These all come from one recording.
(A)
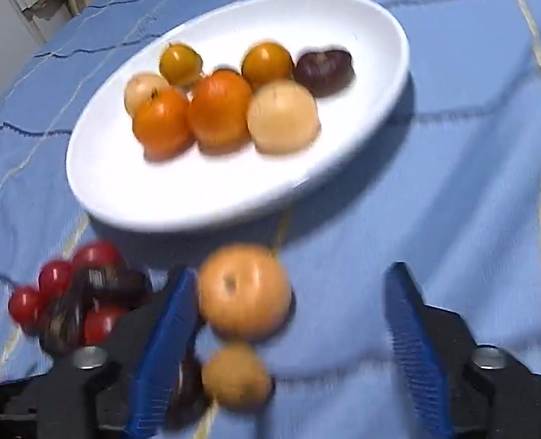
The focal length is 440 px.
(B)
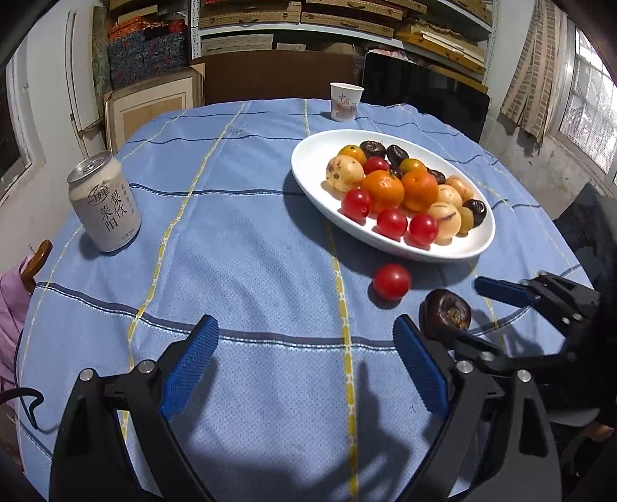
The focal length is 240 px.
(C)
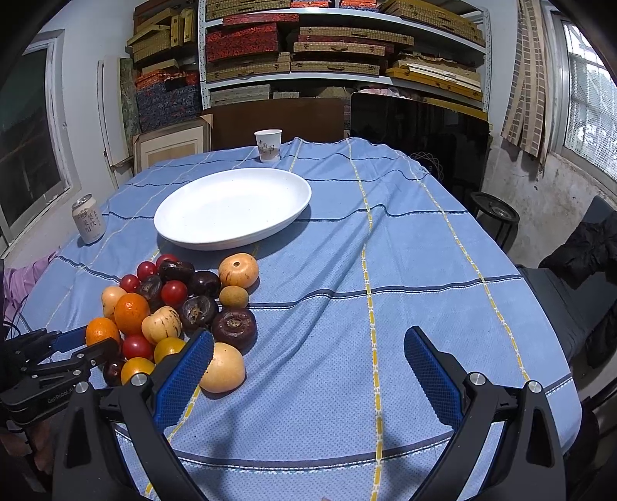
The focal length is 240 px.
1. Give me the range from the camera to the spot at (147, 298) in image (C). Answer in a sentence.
From the lens, the spot at (147, 298) in image (C) is about 8.4 in away.
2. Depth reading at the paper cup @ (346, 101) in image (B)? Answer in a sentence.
The distance from the camera to the paper cup @ (346, 101) in image (B) is 16.3 in.
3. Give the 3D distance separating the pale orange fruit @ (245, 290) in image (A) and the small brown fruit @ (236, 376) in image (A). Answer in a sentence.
The pale orange fruit @ (245, 290) in image (A) and the small brown fruit @ (236, 376) in image (A) are 1.5 in apart.
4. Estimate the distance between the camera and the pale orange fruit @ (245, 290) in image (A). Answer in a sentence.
The distance from the camera to the pale orange fruit @ (245, 290) in image (A) is 7.6 in.
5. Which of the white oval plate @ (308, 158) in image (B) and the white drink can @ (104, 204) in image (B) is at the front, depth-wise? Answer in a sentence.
Of the two, the white oval plate @ (308, 158) in image (B) and the white drink can @ (104, 204) in image (B), the one nearest the camera is the white drink can.
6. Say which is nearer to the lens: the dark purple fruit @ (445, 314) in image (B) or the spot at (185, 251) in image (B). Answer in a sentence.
Between the dark purple fruit @ (445, 314) in image (B) and the spot at (185, 251) in image (B), the one closer to the camera is the dark purple fruit @ (445, 314) in image (B).
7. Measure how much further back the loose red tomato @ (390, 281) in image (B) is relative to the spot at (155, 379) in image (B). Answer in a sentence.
The difference in camera distance, the loose red tomato @ (390, 281) in image (B) minus the spot at (155, 379) in image (B), is 4.1 in.
